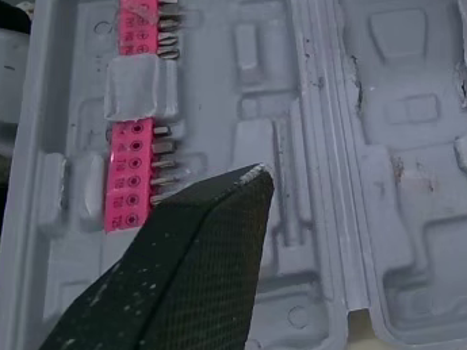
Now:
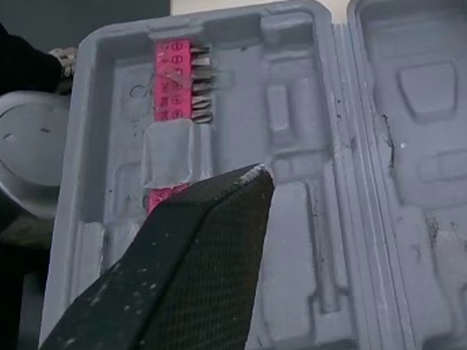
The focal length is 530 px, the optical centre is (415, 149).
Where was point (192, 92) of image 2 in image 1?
[159, 28]
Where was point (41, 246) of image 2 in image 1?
[4, 188]
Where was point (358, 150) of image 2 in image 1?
[325, 89]
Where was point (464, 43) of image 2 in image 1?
out of view
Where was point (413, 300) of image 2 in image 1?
[376, 234]
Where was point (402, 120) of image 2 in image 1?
[371, 64]
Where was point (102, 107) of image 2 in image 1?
[64, 41]
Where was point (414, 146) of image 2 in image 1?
[383, 89]
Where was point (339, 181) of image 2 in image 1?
[305, 119]
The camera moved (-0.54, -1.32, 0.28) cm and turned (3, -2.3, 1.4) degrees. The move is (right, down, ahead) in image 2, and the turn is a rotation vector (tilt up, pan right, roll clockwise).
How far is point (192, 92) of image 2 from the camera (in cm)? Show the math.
Same point in image 1: (159, 28)
Lens distortion: small
Corrected for the turn = (159, 28) rotated by (-3, 2.3, -1.4) degrees = (185, 65)
Parallax in y = 65 - 92 = -27 px
Pixels from centre = 65 - 149 = -84 px
Depth = (focal length * move down - pixels from centre * move ahead) / parallax = (530 * (-1.32) - (-84) * 0.28) / (-27) = (-699.6 - (-23.52)) / (-27) = -676.08 / (-27) = 25.0 cm
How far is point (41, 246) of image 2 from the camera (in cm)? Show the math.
Same point in image 1: (4, 188)
Lens distortion: too large to triangulate
Depth by eye ~ 31.1 cm
